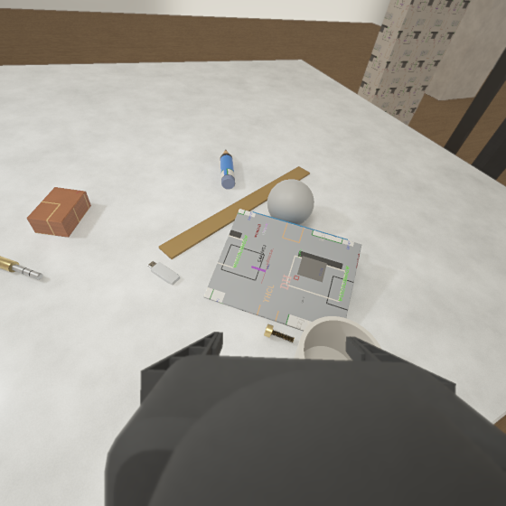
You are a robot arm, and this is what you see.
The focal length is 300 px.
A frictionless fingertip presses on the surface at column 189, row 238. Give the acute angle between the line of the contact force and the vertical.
approximately 0 degrees
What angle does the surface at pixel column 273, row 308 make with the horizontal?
approximately 20 degrees
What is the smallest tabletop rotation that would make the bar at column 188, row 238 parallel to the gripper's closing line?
approximately 50 degrees
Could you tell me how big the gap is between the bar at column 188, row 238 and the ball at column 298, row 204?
approximately 2.1cm
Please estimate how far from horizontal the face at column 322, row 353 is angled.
approximately 0 degrees
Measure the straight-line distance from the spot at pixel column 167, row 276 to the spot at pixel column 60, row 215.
approximately 13.4cm
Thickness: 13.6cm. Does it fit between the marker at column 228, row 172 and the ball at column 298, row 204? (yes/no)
no
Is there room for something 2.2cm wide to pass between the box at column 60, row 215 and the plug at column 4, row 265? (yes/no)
yes
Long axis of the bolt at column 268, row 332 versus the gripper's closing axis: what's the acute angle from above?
approximately 17 degrees
